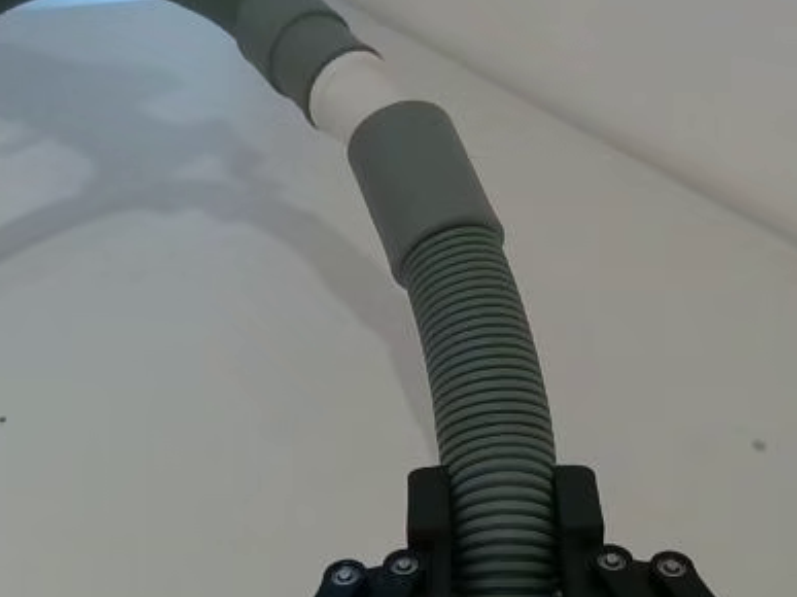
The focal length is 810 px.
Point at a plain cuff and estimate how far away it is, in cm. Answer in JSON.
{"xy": [417, 186], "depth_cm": 18.9}
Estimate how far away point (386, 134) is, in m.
0.199
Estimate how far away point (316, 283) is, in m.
0.386
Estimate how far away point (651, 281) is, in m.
0.411
